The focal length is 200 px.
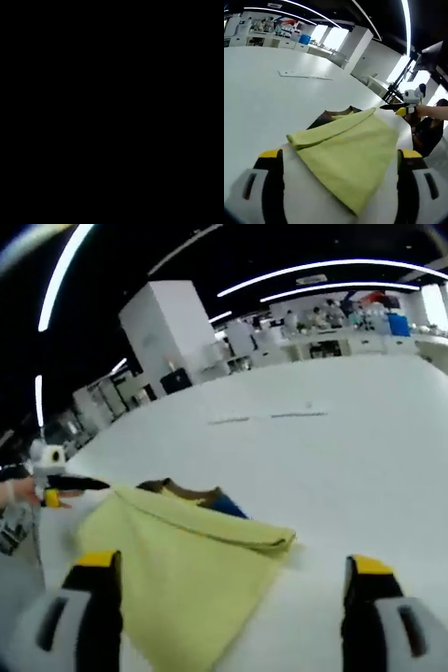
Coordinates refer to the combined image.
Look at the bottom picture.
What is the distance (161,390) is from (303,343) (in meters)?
2.328

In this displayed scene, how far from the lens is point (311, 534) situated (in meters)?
0.158

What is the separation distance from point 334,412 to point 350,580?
330mm

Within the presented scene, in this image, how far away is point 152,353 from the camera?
9.159 ft

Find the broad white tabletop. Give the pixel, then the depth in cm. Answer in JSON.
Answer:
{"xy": [361, 457], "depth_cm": 21.0}

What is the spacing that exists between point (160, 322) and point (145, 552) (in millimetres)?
3119

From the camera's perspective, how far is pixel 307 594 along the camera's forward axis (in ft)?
0.369

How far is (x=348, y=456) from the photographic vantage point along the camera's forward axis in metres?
0.224

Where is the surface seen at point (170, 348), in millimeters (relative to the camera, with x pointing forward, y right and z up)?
(2618, -813, 1515)

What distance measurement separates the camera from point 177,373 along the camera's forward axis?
2615 millimetres

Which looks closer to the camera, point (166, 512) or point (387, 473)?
point (387, 473)

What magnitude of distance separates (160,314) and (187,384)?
4.063 feet

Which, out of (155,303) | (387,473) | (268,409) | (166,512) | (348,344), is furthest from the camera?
(155,303)

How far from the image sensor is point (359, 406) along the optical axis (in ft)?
1.033

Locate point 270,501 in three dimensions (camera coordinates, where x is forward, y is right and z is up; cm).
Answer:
(21.6, 5.3, -6.2)

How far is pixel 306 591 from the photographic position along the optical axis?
0.115 m

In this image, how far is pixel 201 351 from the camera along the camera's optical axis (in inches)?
113.76

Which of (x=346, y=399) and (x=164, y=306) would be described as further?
(x=164, y=306)
